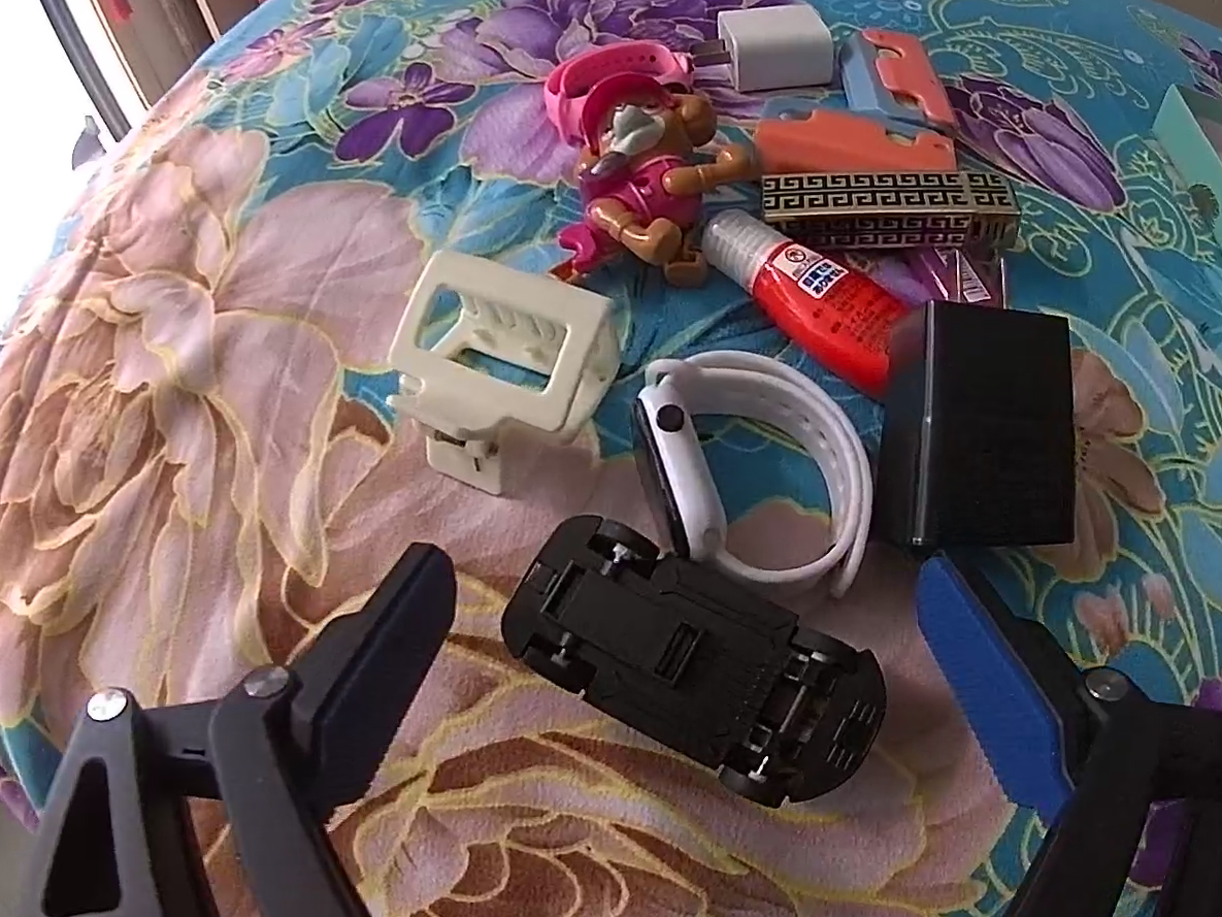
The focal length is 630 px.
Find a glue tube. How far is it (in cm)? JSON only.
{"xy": [832, 309], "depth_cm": 16.0}
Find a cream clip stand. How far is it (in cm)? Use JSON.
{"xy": [552, 328], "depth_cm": 14.8}
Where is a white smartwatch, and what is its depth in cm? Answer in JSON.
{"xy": [740, 384], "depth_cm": 14.8}
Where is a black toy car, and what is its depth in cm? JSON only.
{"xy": [660, 640], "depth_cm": 11.0}
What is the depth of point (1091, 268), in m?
0.190
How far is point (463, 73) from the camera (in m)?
0.260
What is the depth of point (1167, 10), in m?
0.337
